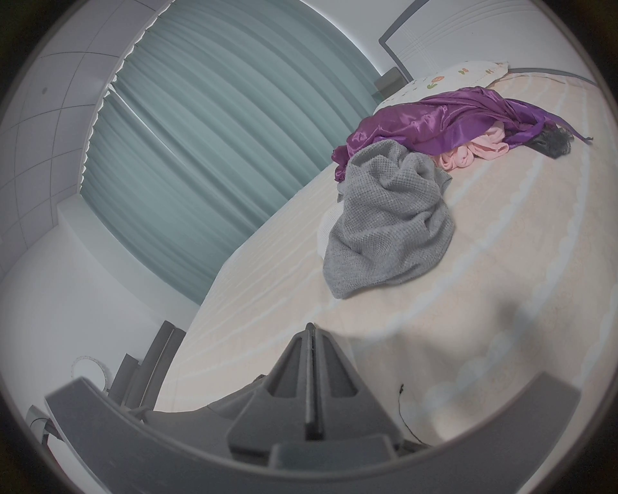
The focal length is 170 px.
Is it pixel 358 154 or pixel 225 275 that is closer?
pixel 358 154

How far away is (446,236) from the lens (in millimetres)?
142

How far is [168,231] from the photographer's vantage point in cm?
155.5

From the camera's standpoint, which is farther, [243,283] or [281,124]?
[281,124]

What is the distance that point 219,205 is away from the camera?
4.710 ft

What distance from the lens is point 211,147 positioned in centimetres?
113.6

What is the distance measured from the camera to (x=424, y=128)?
0.18 meters

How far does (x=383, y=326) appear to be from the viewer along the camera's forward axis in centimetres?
14.9

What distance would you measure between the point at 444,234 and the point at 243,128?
1470mm

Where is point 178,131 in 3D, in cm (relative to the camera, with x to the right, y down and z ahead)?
(-111.3, -98.9, 100.5)

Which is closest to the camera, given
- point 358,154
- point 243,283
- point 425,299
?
point 425,299

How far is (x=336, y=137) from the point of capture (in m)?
1.19

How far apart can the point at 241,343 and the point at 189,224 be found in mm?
1725

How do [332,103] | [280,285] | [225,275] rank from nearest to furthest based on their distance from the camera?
[280,285], [225,275], [332,103]

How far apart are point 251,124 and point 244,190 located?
54.4cm

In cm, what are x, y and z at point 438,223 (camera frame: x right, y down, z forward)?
(12.6, -2.3, 13.6)

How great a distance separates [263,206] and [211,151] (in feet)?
2.18

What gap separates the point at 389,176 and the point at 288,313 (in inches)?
9.90

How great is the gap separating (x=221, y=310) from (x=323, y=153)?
1290 millimetres

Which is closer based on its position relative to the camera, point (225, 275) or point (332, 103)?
point (225, 275)

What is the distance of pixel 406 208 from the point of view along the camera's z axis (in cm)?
14.9

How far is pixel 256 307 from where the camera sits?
365 millimetres

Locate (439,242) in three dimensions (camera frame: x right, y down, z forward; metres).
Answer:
(0.131, -0.004, 0.141)
